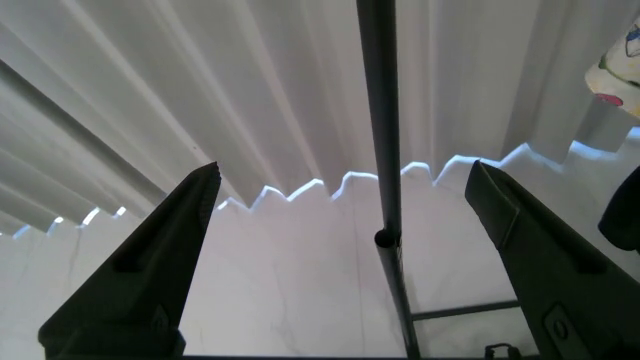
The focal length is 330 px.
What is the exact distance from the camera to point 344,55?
88.7 centimetres

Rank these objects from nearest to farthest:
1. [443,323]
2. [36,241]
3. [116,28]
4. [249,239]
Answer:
[116,28]
[443,323]
[249,239]
[36,241]

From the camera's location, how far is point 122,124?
101.7 cm

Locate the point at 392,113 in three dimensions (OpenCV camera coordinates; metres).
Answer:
(0.044, -0.040, 0.195)

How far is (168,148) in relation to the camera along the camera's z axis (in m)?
1.128

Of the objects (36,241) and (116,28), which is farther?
(36,241)

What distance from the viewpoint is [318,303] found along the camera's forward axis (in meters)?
1.091

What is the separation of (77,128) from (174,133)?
0.347m

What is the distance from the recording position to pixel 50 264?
57.10 inches

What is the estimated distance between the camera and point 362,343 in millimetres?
993

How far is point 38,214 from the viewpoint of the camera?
150.8 centimetres

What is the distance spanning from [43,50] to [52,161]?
0.577 m

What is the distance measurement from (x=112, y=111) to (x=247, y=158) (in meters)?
0.452

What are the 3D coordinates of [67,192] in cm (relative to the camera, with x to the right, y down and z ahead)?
(-109.9, 5.1, 140.5)

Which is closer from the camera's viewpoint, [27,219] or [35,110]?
[35,110]

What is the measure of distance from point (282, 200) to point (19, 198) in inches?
46.26

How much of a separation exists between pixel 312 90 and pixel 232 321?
823 mm

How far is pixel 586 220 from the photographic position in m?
1.038

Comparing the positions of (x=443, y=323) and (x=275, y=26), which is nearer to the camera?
(x=275, y=26)

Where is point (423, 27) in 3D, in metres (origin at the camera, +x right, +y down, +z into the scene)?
(0.266, -0.389, 0.819)

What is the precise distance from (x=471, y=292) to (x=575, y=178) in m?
0.557

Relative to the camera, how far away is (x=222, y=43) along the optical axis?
2.731 ft

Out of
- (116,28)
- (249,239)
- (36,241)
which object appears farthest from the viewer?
(36,241)
